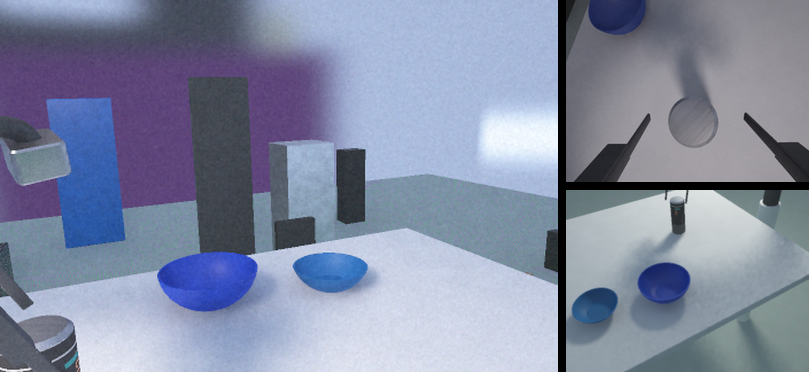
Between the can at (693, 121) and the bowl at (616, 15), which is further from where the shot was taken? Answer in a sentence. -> The bowl is further away.
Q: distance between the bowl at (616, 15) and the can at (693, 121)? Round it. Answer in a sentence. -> That's roughly 15 inches.
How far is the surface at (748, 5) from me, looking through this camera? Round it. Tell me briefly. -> 10 inches.
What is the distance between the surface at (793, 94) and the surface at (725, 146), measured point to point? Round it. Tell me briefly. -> About 6 inches apart.
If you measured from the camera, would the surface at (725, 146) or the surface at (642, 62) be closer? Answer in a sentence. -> The surface at (725, 146) sits closer.
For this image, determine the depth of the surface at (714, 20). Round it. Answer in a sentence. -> Its depth is about 11 inches.
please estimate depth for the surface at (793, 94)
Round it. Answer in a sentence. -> That's 9 inches.
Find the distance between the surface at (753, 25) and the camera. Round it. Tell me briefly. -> Roughly 10 inches.
